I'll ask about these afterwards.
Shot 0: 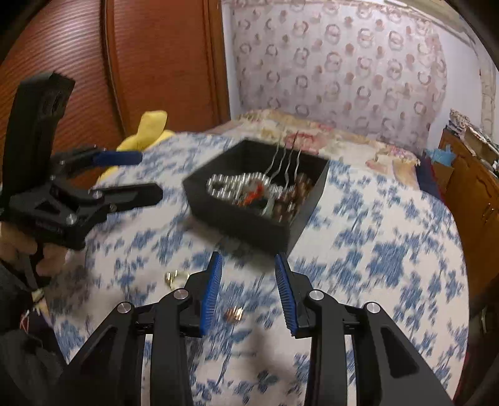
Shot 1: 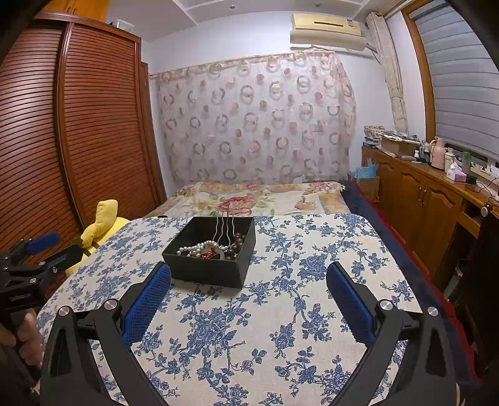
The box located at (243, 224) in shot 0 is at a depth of 7 in.
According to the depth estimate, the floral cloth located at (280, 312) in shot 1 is 9 in from the camera.
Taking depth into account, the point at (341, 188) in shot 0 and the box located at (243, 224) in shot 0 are 7 in apart.
